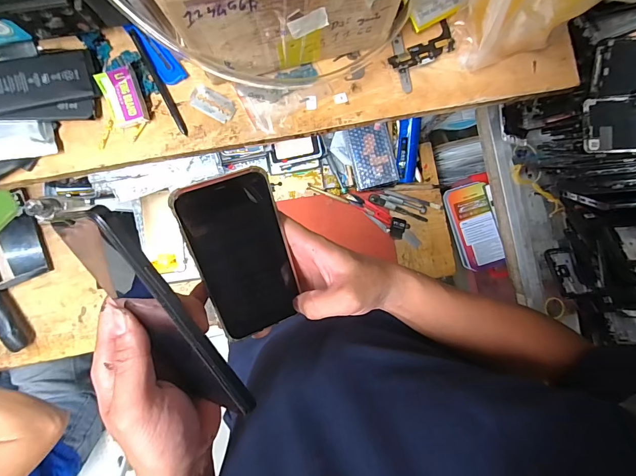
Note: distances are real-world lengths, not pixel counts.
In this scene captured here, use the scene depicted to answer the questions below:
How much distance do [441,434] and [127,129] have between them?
1.148 feet

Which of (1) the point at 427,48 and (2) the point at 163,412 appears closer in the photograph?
(2) the point at 163,412

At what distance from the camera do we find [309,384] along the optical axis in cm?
31.9

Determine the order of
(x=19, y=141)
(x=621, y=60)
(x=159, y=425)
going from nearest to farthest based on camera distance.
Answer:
(x=159, y=425), (x=19, y=141), (x=621, y=60)

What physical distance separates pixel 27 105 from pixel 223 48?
18.2 cm

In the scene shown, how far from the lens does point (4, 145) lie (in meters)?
0.311

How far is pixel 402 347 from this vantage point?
35.4cm

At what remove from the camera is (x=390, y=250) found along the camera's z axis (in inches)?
28.36

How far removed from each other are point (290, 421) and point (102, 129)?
30.2 cm

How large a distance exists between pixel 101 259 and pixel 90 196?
0.404 feet

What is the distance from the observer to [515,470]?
0.651 ft

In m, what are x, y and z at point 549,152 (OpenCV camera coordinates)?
(0.329, -0.122, 0.480)

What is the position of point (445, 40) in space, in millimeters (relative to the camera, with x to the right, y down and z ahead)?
(121, -187, 321)

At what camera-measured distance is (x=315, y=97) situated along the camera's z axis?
1.073 ft

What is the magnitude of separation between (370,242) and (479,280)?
0.871 ft

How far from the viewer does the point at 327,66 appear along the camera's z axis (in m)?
0.326

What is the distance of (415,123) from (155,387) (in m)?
0.598

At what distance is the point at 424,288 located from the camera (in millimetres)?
346

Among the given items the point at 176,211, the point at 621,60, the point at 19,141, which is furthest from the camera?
the point at 621,60

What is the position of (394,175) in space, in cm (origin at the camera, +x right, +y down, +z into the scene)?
(15.2, -12.4, 68.4)

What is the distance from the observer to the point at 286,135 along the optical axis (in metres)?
0.331

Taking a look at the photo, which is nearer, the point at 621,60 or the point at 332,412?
the point at 332,412

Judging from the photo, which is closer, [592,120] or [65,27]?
[65,27]
